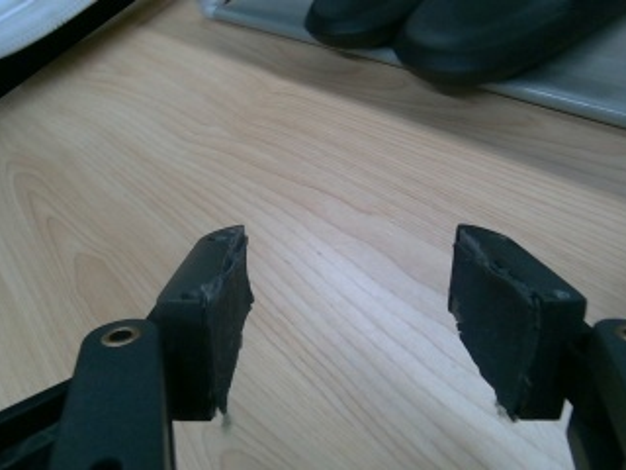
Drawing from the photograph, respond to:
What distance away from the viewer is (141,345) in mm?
64

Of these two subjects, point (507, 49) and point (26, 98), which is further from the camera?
point (26, 98)

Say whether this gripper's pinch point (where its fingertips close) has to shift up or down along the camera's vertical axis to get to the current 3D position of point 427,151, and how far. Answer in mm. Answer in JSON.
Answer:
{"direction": "up", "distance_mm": 53}

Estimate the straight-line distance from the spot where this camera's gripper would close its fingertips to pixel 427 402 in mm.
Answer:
87

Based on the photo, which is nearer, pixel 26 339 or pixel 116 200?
pixel 26 339

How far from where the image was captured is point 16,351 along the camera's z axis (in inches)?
9.77

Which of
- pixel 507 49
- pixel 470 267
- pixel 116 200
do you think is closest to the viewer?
pixel 470 267

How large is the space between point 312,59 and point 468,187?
6.93 inches

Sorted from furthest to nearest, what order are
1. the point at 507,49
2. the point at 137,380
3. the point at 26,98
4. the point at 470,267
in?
the point at 26,98
the point at 507,49
the point at 470,267
the point at 137,380

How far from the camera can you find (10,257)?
0.302 metres

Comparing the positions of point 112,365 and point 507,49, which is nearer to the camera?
point 112,365

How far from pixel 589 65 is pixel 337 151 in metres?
0.147

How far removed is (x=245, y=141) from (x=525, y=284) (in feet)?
0.814

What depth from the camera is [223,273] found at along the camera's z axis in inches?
3.08

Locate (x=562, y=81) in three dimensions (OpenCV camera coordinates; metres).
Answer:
(0.136, -0.084, 0.229)

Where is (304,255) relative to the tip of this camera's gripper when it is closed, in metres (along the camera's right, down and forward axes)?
(-0.014, 0.004, 0.111)

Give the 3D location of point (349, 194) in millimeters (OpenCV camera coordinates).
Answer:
(20, -22, 238)

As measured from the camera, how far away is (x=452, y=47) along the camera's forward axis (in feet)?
0.748

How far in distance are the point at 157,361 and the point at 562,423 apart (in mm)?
148

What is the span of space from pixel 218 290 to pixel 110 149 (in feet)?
1.041

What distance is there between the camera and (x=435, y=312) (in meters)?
0.185

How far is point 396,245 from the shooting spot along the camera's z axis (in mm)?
210

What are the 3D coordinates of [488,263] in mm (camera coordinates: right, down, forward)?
(34, 6, 83)

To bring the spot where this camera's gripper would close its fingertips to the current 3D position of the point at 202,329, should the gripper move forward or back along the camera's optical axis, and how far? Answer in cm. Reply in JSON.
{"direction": "back", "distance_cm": 4.4}

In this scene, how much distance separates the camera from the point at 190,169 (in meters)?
0.296

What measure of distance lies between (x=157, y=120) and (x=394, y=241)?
9.23 inches

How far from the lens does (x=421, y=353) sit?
6.95 inches
